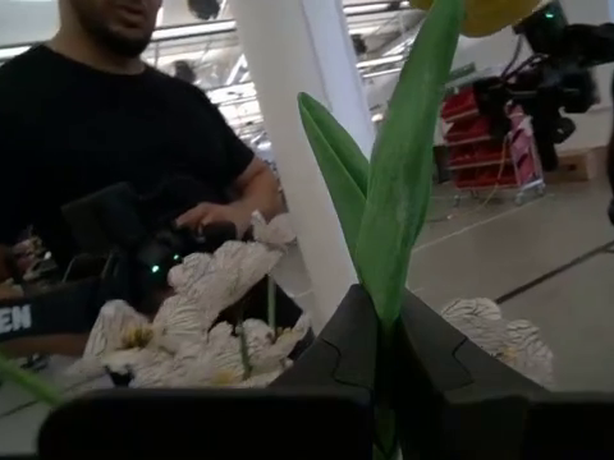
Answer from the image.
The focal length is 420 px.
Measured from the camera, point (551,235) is 3.46 metres away.
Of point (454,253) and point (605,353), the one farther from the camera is point (454,253).
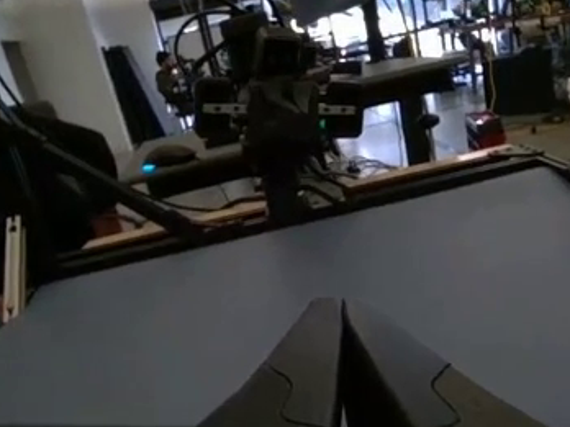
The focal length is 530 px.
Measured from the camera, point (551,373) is 0.35 metres away.
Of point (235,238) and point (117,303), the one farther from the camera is point (235,238).
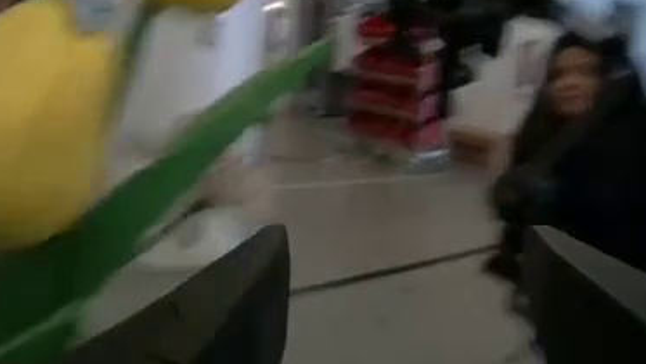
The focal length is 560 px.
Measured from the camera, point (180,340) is 0.07 metres away.
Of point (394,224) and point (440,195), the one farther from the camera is point (440,195).
